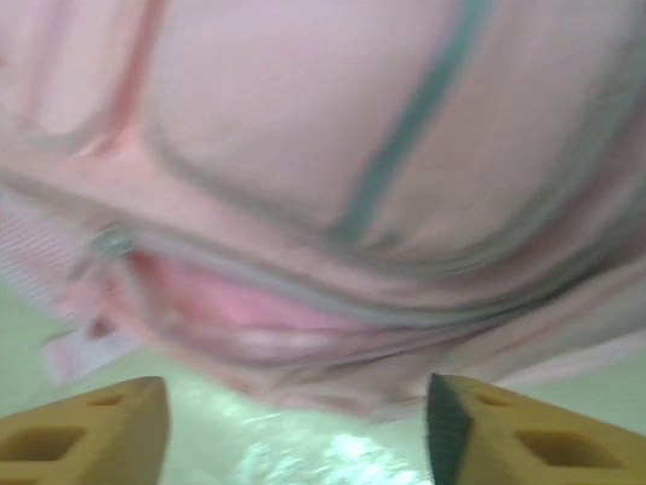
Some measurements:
The Euclidean distance from the surface at [617, 389] to the surface at [80, 194] measures 229 millimetres.
The estimated distance from the surface at [110, 102] to the surface at [212, 148] is 52 millimetres.
Comparing the surface at [212, 148] with the surface at [62, 220], the nearer to the camera is the surface at [212, 148].
